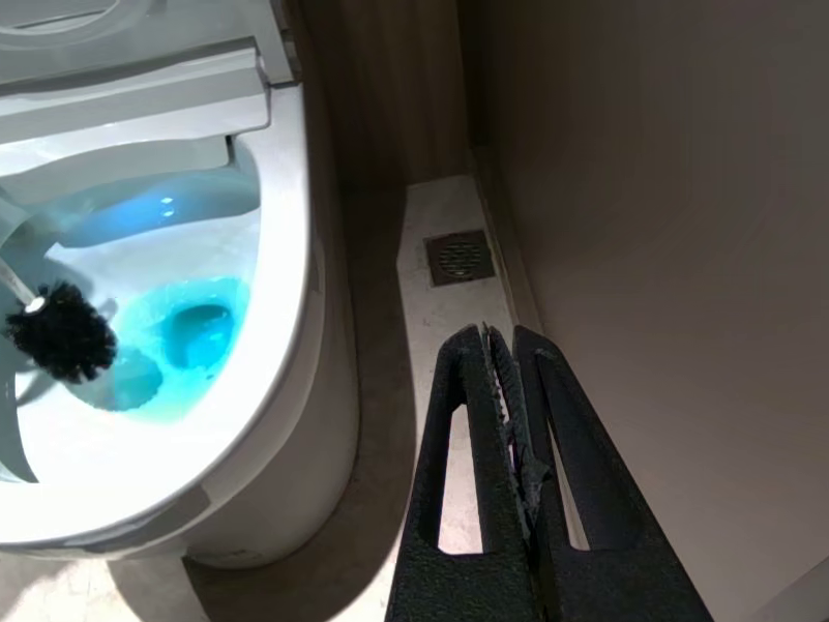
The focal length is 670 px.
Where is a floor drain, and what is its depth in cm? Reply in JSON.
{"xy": [457, 252], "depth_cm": 109.3}
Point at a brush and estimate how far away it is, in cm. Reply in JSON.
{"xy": [57, 329], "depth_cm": 66.1}
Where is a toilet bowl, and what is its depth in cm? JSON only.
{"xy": [112, 132], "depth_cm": 64.2}
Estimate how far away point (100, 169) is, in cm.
65.6
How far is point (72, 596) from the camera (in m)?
0.839
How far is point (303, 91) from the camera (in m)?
0.676
